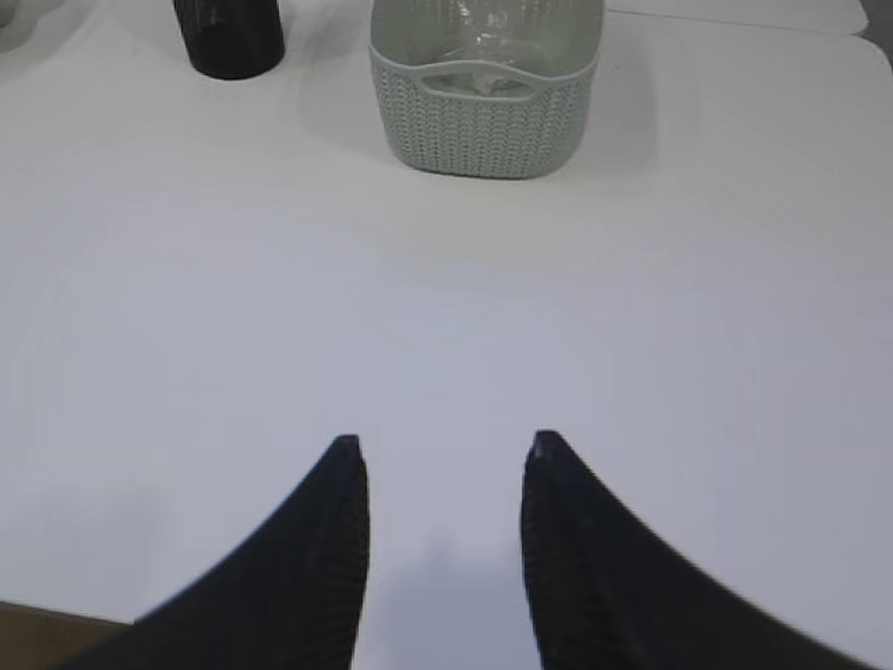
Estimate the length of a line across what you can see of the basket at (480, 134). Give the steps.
Physical size ≈ 13.8 cm
Edges: (376, 90), (590, 90)
Apparent size = 590 − 376 = 214 px
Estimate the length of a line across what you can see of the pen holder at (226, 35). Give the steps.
Physical size ≈ 7.6 cm
Edges: (184, 40), (282, 40)
Apparent size = 282 − 184 = 98 px
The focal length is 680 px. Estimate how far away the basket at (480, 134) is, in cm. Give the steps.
Distance = focal length × physical size / apparent size = 680 × 13.8 / 214 = 43.9 cm
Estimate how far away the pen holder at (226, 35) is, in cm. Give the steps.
Distance = focal length × physical size / apparent size = 680 × 7.6 / 98 = 52.7 cm
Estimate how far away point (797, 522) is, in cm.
34.3
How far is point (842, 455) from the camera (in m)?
0.366
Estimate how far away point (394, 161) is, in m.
0.503
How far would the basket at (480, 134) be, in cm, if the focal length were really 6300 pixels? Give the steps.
Distance = focal length × physical size / apparent size = 6300 × 13.8 / 214 = 406.3 cm
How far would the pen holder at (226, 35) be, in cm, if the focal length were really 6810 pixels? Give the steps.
Distance = focal length × physical size / apparent size = 6810 × 7.6 / 98 = 528.1 cm
